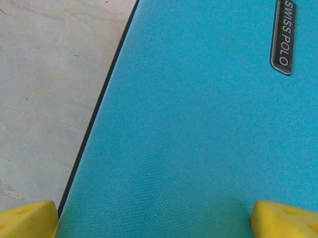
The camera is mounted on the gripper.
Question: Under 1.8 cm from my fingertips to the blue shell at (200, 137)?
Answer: no

